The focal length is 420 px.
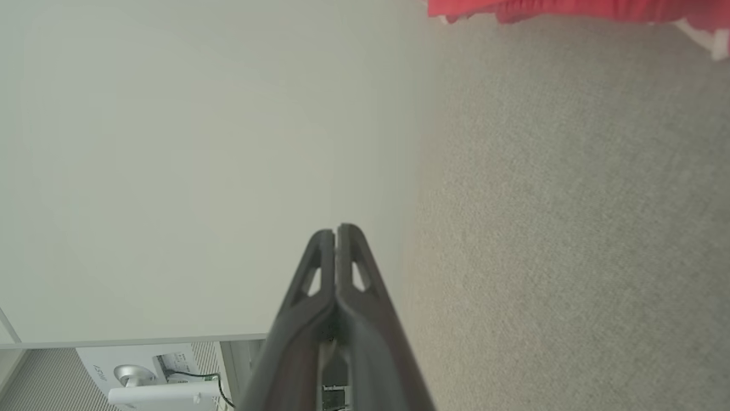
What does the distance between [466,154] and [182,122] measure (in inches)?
23.58

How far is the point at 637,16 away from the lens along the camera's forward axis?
119 mm

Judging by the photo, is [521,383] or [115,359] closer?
[521,383]

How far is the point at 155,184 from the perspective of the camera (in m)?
0.790

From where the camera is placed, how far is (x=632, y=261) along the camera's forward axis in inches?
6.52

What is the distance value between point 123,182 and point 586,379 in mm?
824

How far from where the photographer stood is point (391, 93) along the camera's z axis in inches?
30.19

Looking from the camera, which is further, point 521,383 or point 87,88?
point 87,88

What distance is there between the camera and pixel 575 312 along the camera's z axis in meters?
0.197

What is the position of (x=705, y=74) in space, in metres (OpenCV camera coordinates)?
(0.105, -0.041, 0.134)

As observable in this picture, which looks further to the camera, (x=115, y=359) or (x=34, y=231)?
(x=115, y=359)

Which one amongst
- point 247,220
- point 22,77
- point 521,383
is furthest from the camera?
point 247,220

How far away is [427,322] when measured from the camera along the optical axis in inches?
16.59

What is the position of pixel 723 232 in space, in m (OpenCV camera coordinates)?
(0.109, 0.008, 0.133)

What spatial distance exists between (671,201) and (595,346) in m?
0.073

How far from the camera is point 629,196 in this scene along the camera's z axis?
0.165 meters

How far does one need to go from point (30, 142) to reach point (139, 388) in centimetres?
86.7

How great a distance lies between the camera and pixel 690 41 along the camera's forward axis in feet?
0.453

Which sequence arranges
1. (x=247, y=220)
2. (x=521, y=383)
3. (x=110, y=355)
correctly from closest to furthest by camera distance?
(x=521, y=383) → (x=247, y=220) → (x=110, y=355)

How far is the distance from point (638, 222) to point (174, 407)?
1.433m

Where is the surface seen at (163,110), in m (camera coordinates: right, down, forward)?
(-0.362, -0.170, 0.719)

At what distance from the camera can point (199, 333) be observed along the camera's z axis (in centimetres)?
101.8

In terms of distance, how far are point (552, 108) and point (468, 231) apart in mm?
121
